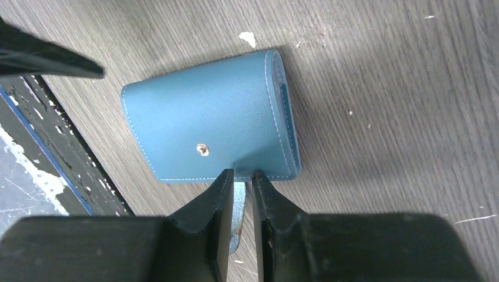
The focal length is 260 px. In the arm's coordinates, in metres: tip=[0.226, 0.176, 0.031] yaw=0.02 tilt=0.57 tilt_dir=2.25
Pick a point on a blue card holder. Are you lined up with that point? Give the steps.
Blue card holder: pixel (208, 114)
Spot straight below the gripper: (242, 173)
Error right in the picture ≈ -0.019 m
Error up in the picture ≈ 0.034 m
Picture right, in the arm's axes = (cos(yaw), sin(yaw)) = (cos(0.02), sin(0.02)) = (1.000, 0.020)
Picture up, in the arm's axes = (-sin(yaw), cos(yaw)) = (-0.020, 1.000)
Move = error right × picture right + error up × picture up = -0.019 × (1.000, 0.020) + 0.034 × (-0.020, 1.000) = (-0.020, 0.034) m
Target = tip + move = (0.226, 0.176) + (-0.020, 0.034) = (0.206, 0.210) m
Distance to move = √((-0.020)² + 0.034²) = 0.039 m
Lined up (within 0.02 m)? 0.039 ≥ 0.02, so no
